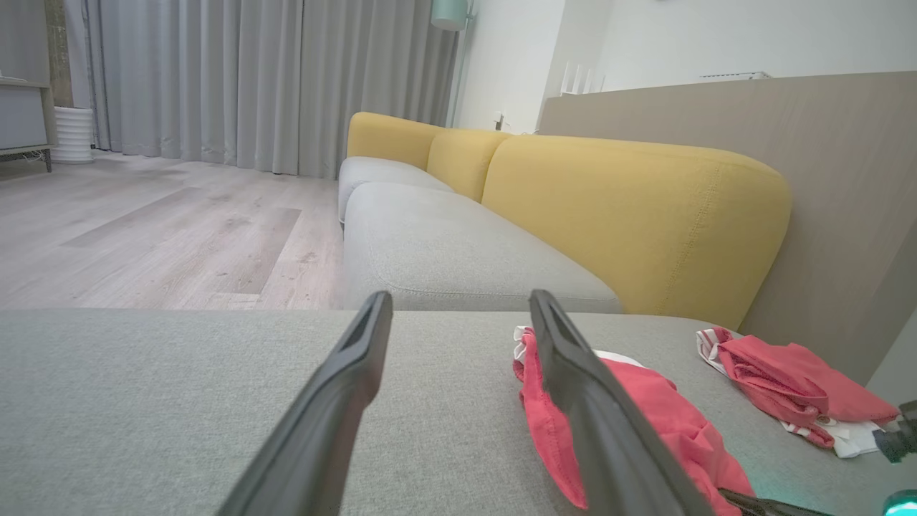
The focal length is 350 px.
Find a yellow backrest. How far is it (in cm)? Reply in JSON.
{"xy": [663, 213], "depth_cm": 74.5}
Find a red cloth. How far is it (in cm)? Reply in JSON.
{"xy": [685, 431], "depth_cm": 24.3}
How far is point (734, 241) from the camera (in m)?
0.708
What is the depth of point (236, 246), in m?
1.443
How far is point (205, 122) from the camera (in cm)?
288.3
